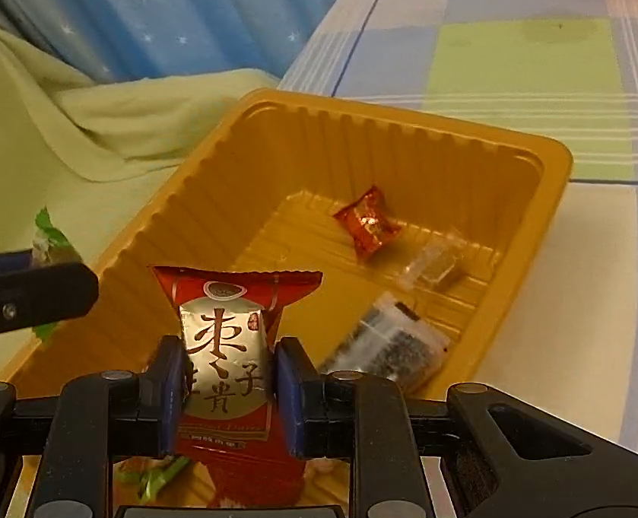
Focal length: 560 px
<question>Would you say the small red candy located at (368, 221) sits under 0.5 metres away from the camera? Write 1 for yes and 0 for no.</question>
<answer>1</answer>
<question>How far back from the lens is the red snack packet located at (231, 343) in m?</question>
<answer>0.136 metres</answer>
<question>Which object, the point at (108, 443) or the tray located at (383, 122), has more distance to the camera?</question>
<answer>The tray located at (383, 122)</answer>
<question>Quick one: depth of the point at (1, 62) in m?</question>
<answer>0.963 metres</answer>
